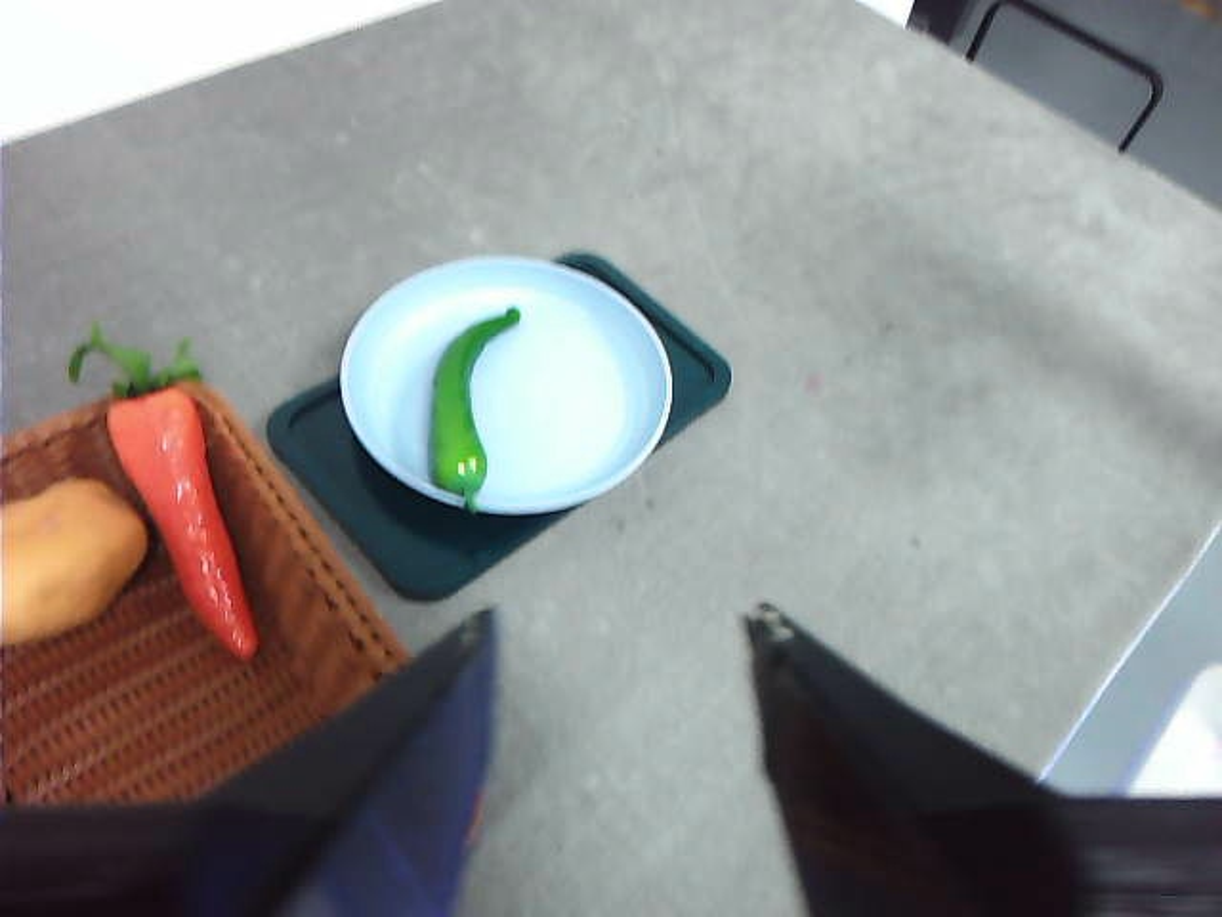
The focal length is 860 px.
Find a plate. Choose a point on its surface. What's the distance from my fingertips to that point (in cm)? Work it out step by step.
Where the fingertips would meet: pixel (624, 634), depth ≈ 13.3 cm
Plate: pixel (569, 390), depth ≈ 56.3 cm
Ahead = object depth - fingertip depth = 56.3 - 13.3 = 43.0 cm
Right of the fingertips ≈ -3.6 cm
Down from the fingertips ≈ -7.2 cm
Distance = sqrt(ahead^2 + right^2 + down^2) = sqrt(43.0^2 + (-3.6)^2 + (-7.2)^2) = 43.7 cm
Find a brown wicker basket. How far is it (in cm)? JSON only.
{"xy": [128, 707], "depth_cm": 40.9}
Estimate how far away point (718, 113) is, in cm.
77.3
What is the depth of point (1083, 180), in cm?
77.8
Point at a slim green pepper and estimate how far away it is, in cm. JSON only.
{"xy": [461, 459], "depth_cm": 48.9}
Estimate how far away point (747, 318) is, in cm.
62.7
